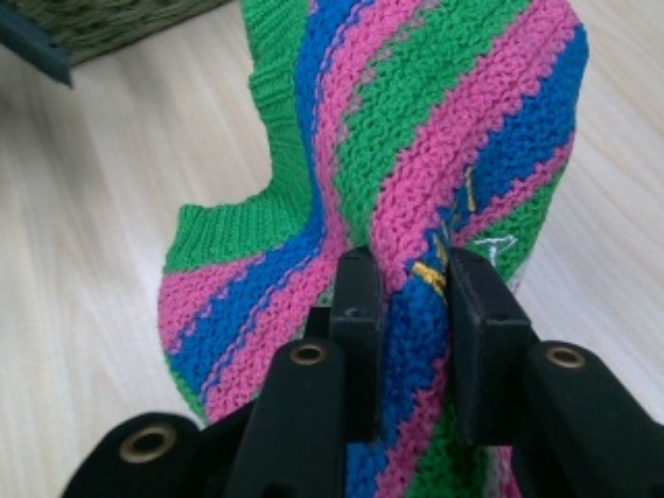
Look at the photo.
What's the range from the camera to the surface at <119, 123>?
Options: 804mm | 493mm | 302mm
302mm

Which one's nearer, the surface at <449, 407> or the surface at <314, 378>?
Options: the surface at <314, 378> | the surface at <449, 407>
the surface at <314, 378>

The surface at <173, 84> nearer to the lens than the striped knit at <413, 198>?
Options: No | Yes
No

